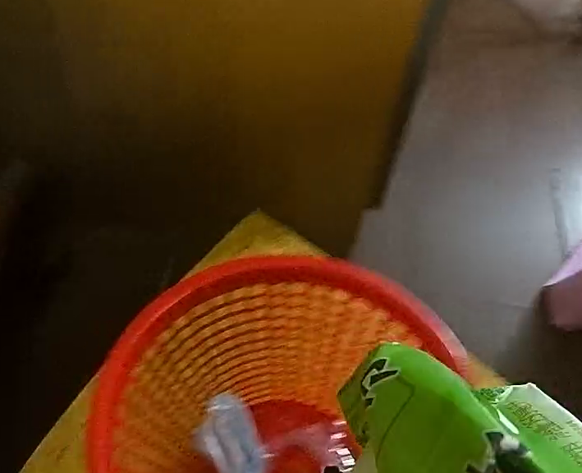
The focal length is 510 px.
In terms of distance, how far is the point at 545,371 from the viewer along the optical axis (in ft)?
2.022

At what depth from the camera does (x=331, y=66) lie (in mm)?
456

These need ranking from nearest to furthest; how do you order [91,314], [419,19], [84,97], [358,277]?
1. [358,277]
2. [419,19]
3. [84,97]
4. [91,314]

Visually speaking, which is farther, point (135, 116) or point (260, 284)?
point (135, 116)

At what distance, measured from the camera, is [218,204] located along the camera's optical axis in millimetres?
647

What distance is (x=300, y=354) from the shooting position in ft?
1.178

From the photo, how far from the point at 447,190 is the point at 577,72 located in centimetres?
60.8

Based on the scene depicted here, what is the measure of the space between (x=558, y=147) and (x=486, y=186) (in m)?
0.225

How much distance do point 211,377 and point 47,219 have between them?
0.486m

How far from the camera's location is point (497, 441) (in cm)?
5.8

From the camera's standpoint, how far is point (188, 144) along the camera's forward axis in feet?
1.840

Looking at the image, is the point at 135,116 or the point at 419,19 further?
the point at 135,116

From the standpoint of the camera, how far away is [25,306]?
645mm

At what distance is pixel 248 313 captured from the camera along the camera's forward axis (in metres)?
0.323

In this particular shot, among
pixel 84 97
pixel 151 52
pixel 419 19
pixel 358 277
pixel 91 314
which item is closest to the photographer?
pixel 358 277

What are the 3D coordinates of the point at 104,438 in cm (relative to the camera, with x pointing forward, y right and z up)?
(23.7, -10.2, -9.8)

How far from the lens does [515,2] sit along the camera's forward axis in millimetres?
1231

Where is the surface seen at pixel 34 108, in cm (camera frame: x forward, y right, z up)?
(52.3, -29.9, 16.1)

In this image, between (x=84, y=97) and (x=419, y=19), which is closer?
(x=419, y=19)

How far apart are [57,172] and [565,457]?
2.171 feet

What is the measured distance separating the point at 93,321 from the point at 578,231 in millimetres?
770

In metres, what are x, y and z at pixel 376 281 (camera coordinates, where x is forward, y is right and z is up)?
(0.287, 0.049, -0.026)

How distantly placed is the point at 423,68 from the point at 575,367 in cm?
47.5
